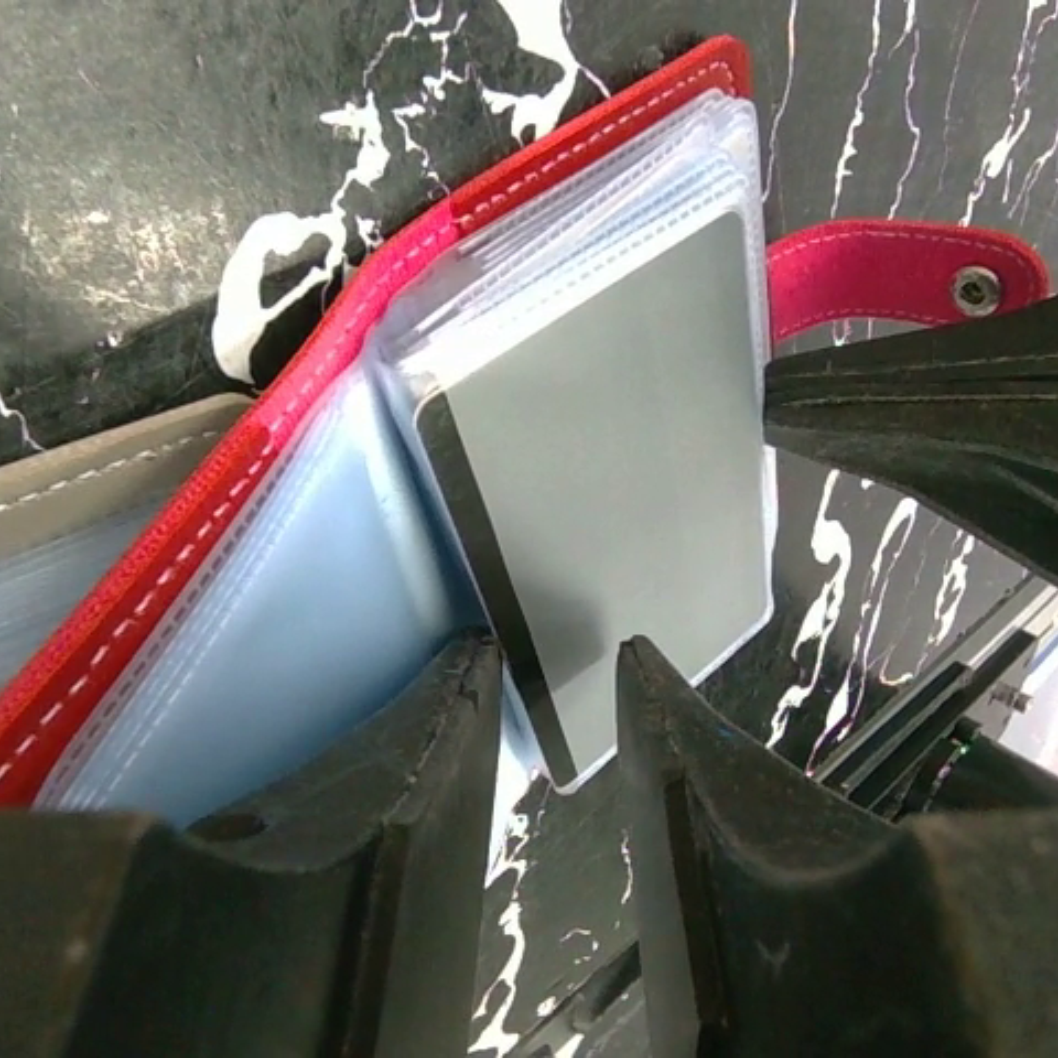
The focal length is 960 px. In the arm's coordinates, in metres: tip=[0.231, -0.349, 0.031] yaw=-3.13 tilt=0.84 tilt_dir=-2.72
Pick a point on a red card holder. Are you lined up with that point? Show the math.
Red card holder: pixel (862, 265)
Spot straight below the gripper: (554, 651)
Error right in the image ≈ 0.079 m
Error up in the image ≈ 0.044 m
Image right, in the arm's axes = (cos(yaw), sin(yaw)) = (cos(-3.13), sin(-3.13)) = (-1.000, -0.012)
Image up, in the arm's axes = (-sin(yaw), cos(yaw)) = (0.012, -1.000)
Move = error right × image right + error up × image up = 0.079 × (-1.000, -0.012) + 0.044 × (0.012, -1.000) = (-0.078, -0.045) m
New position = tip + move = (0.231, -0.349) + (-0.078, -0.045) = (0.153, -0.394) m
Length of the move = √((-0.078)² + (-0.045)²) = 0.090 m
Lined up (within 0.02 m)? 0.090 ≥ 0.02, so no
